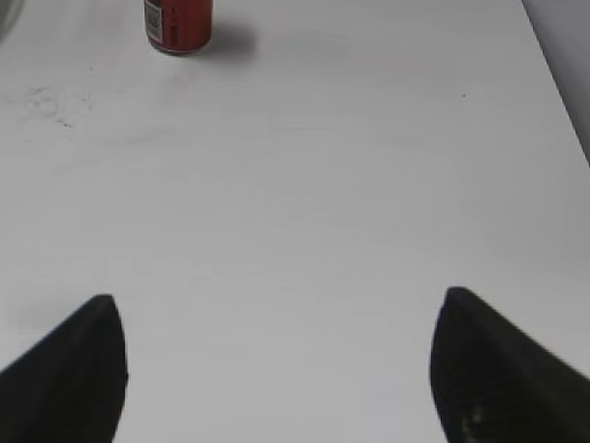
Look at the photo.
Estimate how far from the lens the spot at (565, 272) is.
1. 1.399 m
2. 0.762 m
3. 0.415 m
3
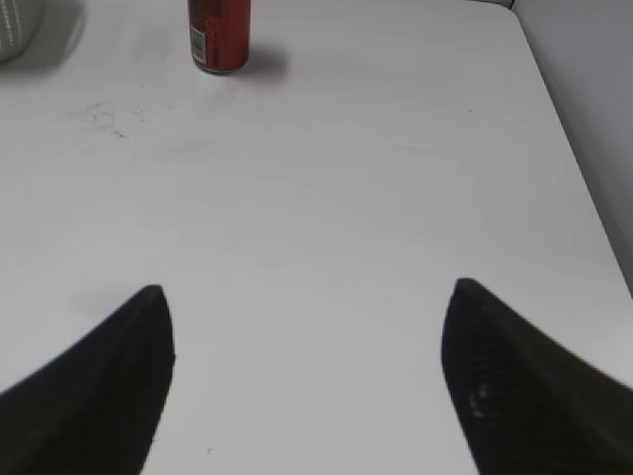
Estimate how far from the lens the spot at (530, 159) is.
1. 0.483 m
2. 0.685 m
1
